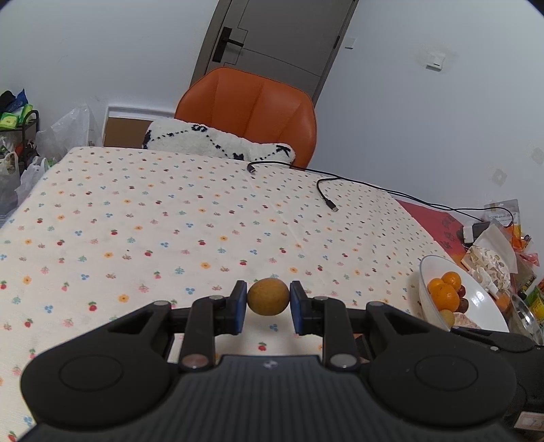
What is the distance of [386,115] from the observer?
1.14 meters

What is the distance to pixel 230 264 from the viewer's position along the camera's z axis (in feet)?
0.77

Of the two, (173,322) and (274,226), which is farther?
(274,226)

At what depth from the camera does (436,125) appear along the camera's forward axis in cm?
88.6

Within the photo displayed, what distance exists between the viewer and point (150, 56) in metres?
1.09

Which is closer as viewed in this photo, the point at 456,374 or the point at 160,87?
the point at 456,374

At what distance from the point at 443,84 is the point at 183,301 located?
4.206 ft

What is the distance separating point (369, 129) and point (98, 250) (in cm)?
138.8

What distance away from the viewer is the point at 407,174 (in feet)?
3.42

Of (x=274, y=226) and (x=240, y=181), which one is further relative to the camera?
(x=240, y=181)

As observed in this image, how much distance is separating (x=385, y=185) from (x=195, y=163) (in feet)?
3.43

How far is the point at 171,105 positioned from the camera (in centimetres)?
134.5

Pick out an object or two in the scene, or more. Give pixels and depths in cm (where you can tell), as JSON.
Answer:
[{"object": "white cushion", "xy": [211, 143], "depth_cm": 71.1}, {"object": "black USB cable", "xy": [326, 201]}, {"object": "red mat", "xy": [432, 218], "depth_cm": 64.7}, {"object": "small round yellow-brown fruit", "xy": [268, 296], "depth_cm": 14.5}, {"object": "orange chair", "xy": [252, 112], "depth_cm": 81.9}, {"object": "plate", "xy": [423, 272]}]

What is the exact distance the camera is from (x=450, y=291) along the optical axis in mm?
248

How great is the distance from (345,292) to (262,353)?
0.12m

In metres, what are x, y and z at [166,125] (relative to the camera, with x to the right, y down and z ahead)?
(-0.316, -0.311, 0.681)

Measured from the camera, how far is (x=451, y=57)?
2.440 feet

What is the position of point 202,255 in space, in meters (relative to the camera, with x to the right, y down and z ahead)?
(-0.063, 0.026, 0.228)
